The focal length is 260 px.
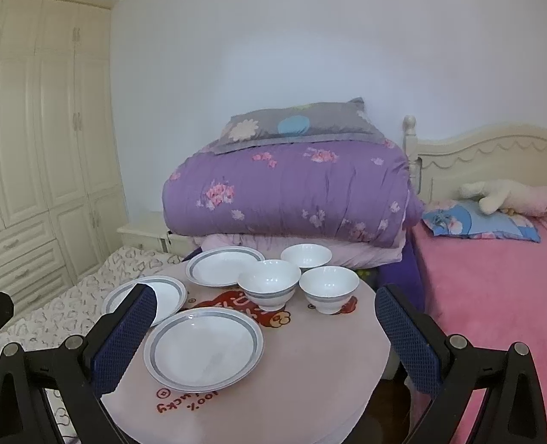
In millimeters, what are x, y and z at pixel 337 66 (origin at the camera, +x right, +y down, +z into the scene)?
(320, -754, 1092)

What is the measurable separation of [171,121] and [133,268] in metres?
1.046

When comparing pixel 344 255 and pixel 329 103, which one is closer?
pixel 344 255

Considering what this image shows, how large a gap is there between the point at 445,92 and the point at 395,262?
0.836m

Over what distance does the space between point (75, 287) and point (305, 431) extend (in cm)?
164.6

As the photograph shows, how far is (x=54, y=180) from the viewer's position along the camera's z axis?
1.436 meters

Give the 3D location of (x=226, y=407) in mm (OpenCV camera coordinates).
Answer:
(-61, 259, 294)

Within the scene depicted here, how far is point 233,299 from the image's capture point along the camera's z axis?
550 millimetres

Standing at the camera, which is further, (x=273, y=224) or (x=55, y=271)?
(x=55, y=271)

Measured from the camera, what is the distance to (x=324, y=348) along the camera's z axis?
15.57 inches

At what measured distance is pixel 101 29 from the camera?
4.820ft

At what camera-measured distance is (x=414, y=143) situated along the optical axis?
1.075 m

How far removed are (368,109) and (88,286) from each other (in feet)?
6.094

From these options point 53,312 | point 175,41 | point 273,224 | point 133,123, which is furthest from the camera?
point 133,123

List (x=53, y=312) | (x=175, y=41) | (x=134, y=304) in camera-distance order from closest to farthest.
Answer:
(x=134, y=304), (x=53, y=312), (x=175, y=41)

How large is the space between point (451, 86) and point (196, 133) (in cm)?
154.7

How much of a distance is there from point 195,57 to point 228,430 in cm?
179.8

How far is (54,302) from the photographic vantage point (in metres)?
1.111

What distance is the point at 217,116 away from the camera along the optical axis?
152.5 centimetres

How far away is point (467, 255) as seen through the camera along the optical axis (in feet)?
2.597

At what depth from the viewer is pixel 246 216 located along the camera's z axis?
36.16 inches

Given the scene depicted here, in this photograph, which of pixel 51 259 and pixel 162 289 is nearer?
pixel 162 289

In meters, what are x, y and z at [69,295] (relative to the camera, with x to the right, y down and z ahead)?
(-1.214, 0.465, 1.187)
